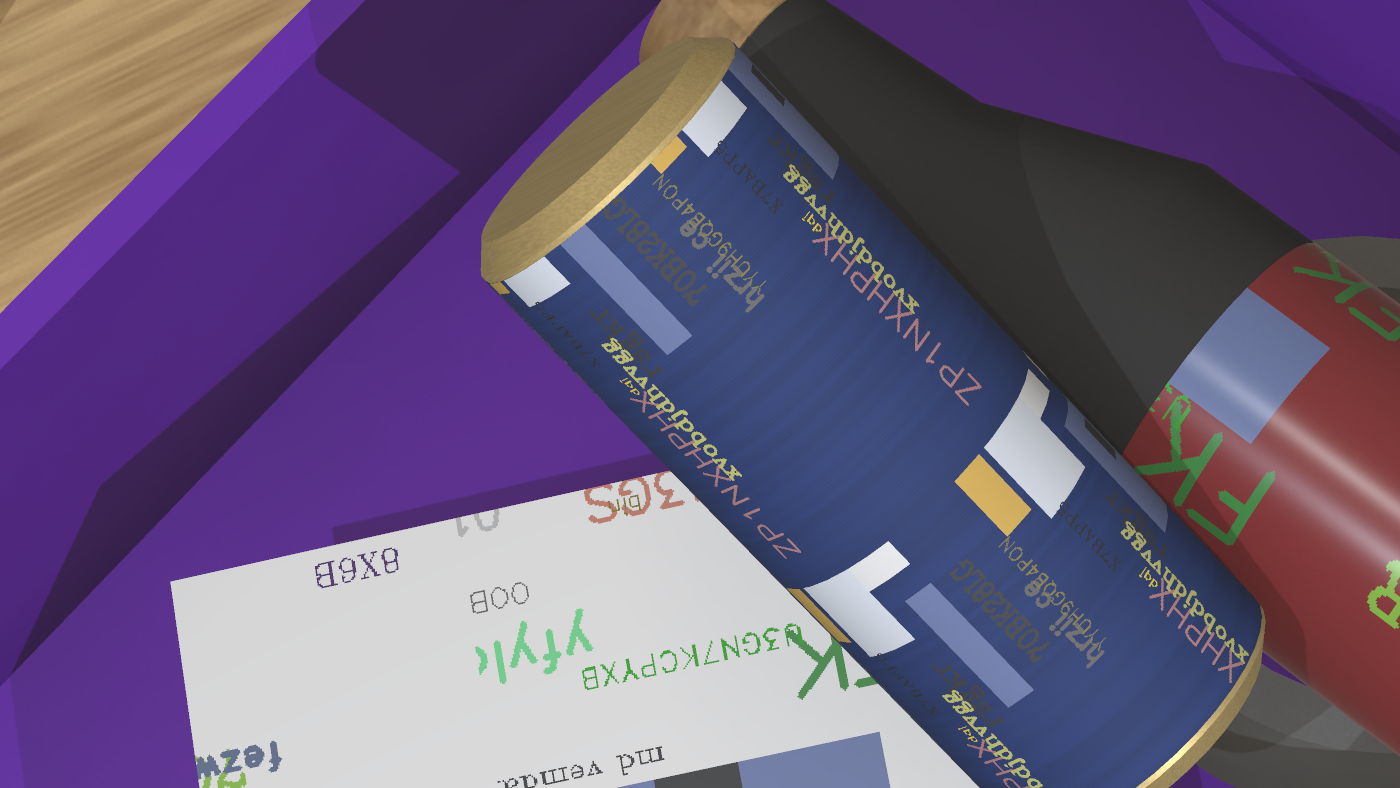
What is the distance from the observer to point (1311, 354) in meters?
0.644

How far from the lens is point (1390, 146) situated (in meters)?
0.772

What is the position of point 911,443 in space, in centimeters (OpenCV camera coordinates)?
(3.2, 0.7, 60.4)

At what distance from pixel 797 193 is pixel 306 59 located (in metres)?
0.100

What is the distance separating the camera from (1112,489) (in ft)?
2.035

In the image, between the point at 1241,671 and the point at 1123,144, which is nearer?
the point at 1241,671

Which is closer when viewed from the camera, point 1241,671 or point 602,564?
point 1241,671

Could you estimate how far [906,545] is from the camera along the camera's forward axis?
0.607 m

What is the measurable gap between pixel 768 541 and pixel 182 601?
12.4 centimetres

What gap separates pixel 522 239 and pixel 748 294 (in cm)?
3.5

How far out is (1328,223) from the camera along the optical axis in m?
0.768

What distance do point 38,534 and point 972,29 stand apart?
8.28 inches

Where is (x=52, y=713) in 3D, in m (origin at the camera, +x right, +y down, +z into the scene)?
(-0.120, 0.059, 0.742)

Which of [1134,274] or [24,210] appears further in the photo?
[24,210]

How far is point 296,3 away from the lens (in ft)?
2.591

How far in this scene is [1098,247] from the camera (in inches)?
25.73

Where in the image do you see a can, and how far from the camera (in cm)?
[871, 432], 60.2 cm

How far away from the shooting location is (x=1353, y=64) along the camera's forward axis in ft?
2.479
